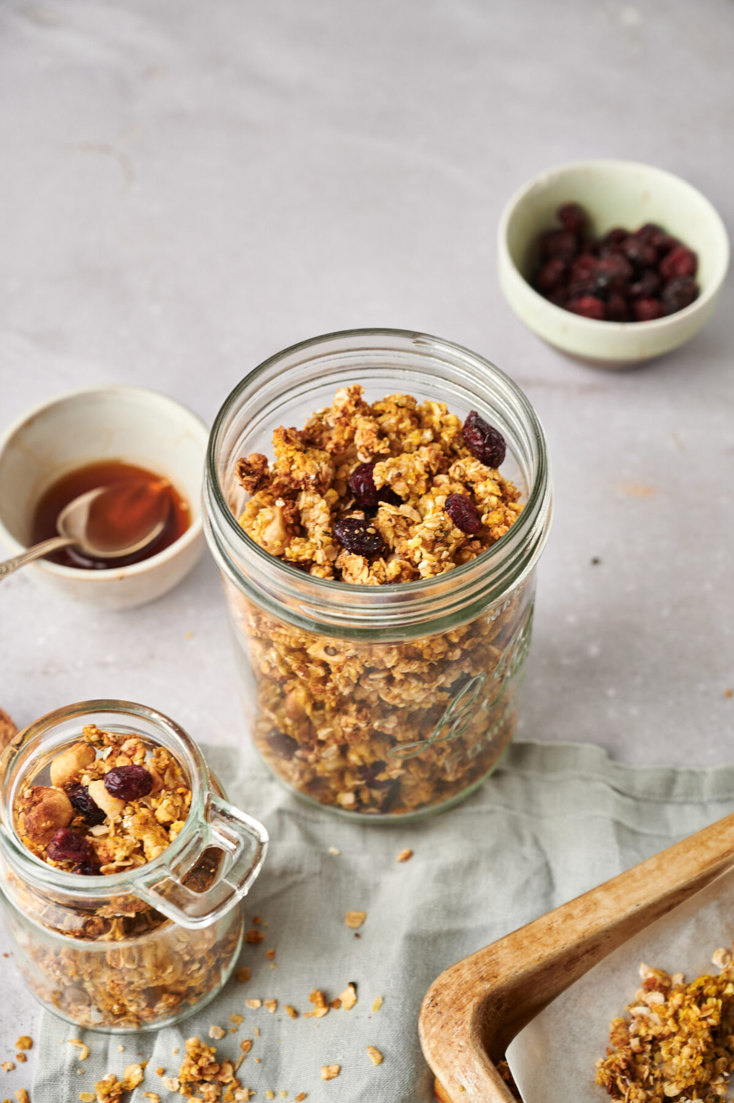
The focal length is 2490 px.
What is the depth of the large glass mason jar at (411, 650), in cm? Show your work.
Edge pixels: (377, 329), (377, 818)
True size ≈ 16.5 cm
Size in the image = 818 - 329 = 489 px
Distance = focal length * true size / size in the image = 2490 * 16.5 / 489 = 84.0 cm
